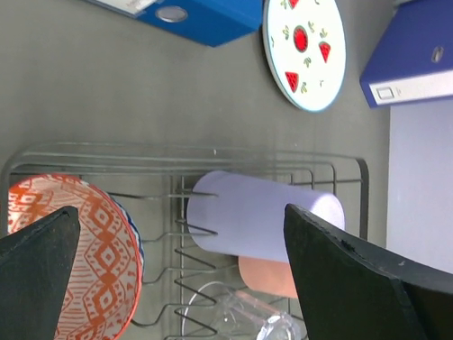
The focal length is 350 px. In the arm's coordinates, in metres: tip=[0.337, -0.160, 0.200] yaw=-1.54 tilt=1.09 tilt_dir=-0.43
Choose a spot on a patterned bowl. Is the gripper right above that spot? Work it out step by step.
Patterned bowl: at (101, 269)
Spot straight below the gripper: (62, 203)
Gap right in the image ≈ 0.027 m
Gap up in the image ≈ -0.049 m
Image right, in the arm's axes = (cos(yaw), sin(yaw)) = (cos(-1.54), sin(-1.54)) = (0.031, -1.000)
Image up, in the arm's axes = (-sin(yaw), cos(yaw)) = (1.000, 0.031)
Move = gap right × image right + gap up × image up = 0.027 × (0.031, -1.000) + (-0.049) × (1.000, 0.031) = (-0.048, -0.029) m
Target = tip + move = (0.337, -0.160) + (-0.048, -0.029) = (0.289, -0.189) m
Length of the move = √((-0.048)² + (-0.029)²) = 0.056 m
Lined up (within 0.02 m)? 0.056 ≥ 0.02, so no
